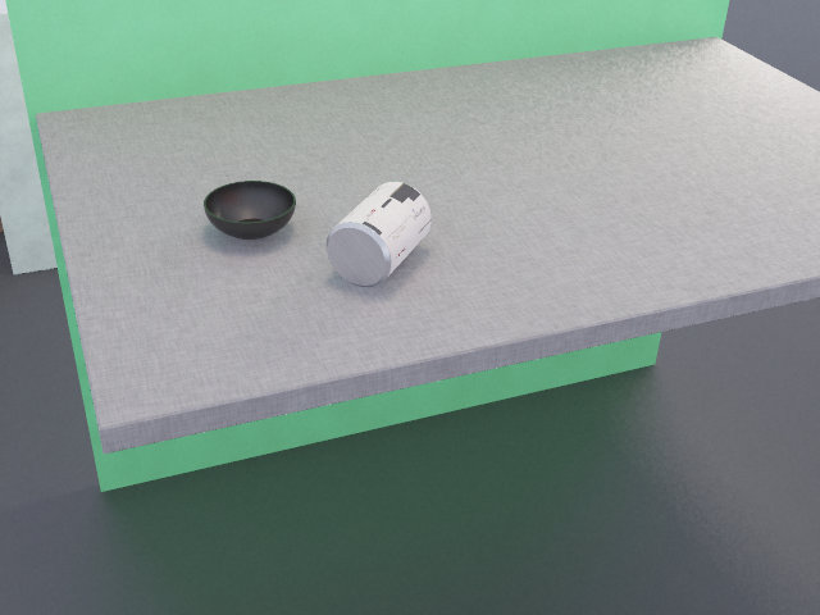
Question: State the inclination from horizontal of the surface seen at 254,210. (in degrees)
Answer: 37

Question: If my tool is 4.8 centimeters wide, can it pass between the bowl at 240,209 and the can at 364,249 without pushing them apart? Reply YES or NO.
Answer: YES

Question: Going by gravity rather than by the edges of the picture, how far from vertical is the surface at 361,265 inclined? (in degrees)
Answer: 0

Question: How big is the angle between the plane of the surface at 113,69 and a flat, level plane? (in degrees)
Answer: 90

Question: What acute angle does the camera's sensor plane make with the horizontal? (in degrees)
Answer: 56

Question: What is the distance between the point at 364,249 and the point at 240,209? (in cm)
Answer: 21.1

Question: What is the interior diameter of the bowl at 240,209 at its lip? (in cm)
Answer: 9.6

